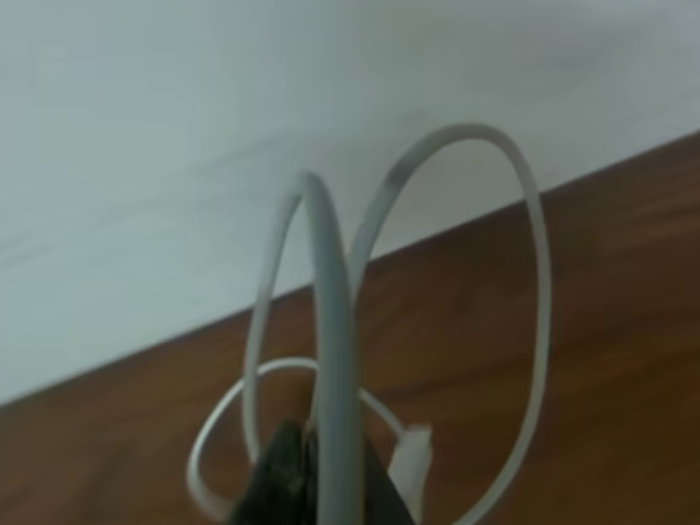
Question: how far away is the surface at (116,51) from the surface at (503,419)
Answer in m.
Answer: 0.298 metres

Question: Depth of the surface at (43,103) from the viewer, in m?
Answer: 0.247 metres

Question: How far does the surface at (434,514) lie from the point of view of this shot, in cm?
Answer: 35.9 centimetres

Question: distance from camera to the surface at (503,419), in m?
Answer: 0.379 metres

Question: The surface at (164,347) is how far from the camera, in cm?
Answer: 43.7 centimetres

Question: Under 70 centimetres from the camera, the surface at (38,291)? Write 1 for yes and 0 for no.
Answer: 1

